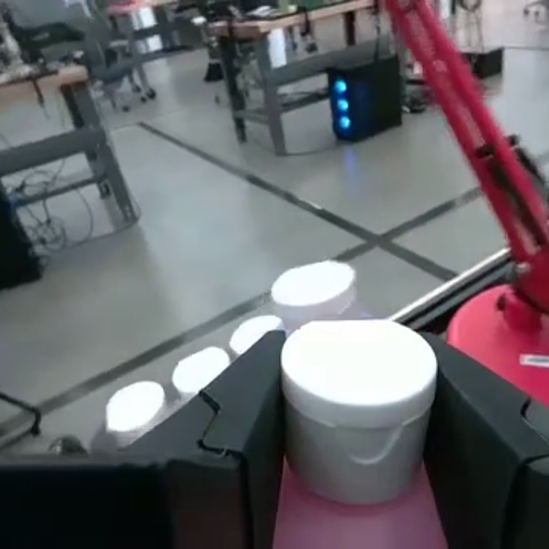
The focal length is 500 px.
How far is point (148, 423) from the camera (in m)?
0.213
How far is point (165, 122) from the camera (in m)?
4.628
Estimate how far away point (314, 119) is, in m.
3.753
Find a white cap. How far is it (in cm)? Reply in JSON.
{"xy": [203, 365], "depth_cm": 23.4}
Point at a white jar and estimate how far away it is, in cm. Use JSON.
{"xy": [356, 363], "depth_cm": 8.5}
